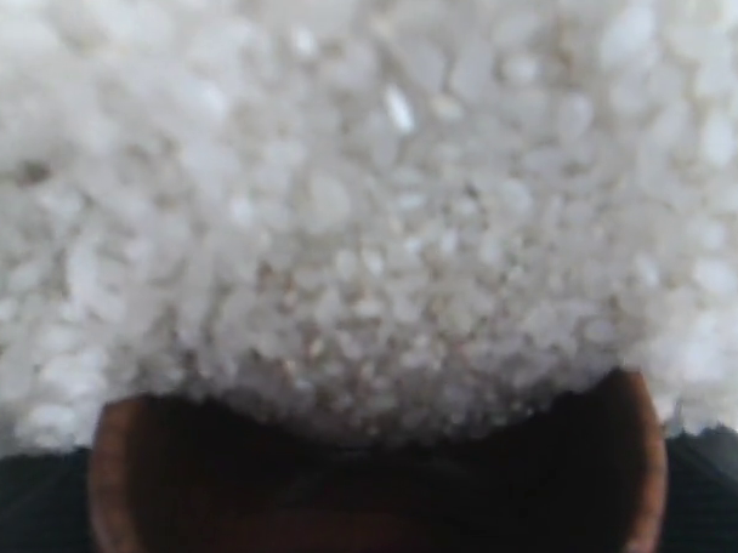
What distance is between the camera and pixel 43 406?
3.00 inches

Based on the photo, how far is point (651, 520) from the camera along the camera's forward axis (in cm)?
7.1

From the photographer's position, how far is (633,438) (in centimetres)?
8.0

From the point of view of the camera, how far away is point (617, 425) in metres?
0.083

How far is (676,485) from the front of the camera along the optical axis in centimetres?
7.7

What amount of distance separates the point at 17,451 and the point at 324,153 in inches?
2.14

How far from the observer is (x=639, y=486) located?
2.97 inches

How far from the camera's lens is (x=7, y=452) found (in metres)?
0.077

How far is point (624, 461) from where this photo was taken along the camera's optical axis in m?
0.080

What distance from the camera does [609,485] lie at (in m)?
0.082

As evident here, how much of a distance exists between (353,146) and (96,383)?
4.5 cm

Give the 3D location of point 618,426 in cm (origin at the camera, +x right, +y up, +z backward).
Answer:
(3.4, -2.0, -8.3)

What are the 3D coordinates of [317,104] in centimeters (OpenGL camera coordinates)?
(-0.5, 1.8, -6.1)

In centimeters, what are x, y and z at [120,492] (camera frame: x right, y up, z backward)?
(-2.8, -2.5, -7.0)
